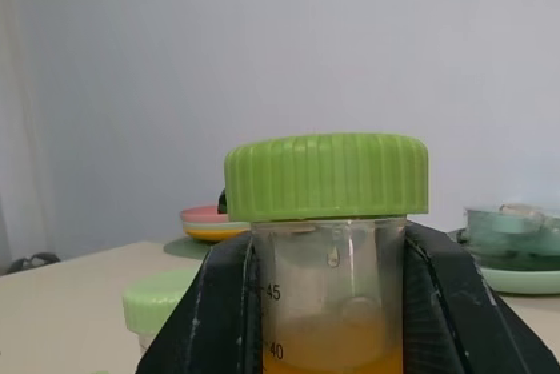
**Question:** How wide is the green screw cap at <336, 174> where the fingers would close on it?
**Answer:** About 1.2 cm.

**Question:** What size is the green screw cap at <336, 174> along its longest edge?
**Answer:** About 3.3 cm.

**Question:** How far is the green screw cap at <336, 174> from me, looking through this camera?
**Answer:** About 7.7 cm.

